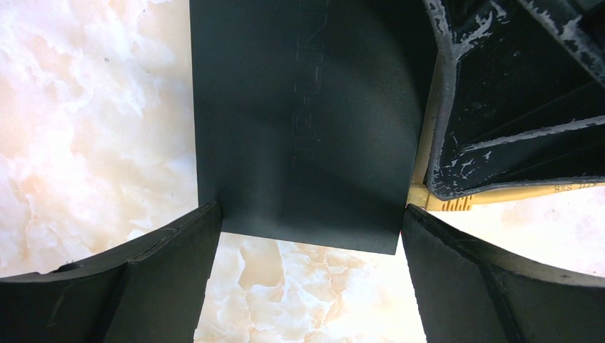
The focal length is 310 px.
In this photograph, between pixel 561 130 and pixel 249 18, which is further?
pixel 249 18

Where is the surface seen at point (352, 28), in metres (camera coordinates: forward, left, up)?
(0.120, -0.018, 0.056)

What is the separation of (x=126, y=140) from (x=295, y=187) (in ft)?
0.342

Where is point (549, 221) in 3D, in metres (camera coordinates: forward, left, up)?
(0.160, -0.127, -0.026)

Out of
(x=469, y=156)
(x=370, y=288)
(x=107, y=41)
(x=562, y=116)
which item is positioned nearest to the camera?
(x=562, y=116)

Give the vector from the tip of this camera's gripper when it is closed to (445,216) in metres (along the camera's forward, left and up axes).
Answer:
(0.017, -0.075, -0.005)

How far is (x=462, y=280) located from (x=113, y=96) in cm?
18.3

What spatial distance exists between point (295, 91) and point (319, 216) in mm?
59

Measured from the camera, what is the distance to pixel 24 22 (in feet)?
0.517

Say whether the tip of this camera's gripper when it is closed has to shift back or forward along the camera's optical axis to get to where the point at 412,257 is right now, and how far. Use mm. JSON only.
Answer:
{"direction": "back", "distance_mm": 20}

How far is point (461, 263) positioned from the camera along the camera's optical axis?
0.086 metres

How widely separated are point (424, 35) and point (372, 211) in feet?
0.252

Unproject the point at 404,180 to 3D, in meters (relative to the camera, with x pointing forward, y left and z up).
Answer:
(0.137, -0.043, -0.004)

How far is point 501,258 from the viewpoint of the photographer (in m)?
0.082

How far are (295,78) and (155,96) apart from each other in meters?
0.083

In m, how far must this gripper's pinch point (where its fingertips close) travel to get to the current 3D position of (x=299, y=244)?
0.042

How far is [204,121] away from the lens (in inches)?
5.47

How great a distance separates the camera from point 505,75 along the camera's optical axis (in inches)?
3.33

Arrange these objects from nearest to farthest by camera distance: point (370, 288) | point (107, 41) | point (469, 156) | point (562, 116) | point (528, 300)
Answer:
point (528, 300) → point (562, 116) → point (469, 156) → point (107, 41) → point (370, 288)

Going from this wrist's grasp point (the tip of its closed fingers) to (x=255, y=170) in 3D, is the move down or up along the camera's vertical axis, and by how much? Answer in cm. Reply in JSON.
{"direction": "up", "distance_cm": 2.0}

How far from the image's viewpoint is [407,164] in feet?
0.443

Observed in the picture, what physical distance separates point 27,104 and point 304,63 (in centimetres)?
16.5

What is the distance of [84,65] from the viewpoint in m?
0.162

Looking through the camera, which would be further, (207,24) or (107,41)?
(107,41)

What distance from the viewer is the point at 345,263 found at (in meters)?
0.184

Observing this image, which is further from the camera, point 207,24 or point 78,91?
point 78,91

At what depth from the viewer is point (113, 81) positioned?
0.163m
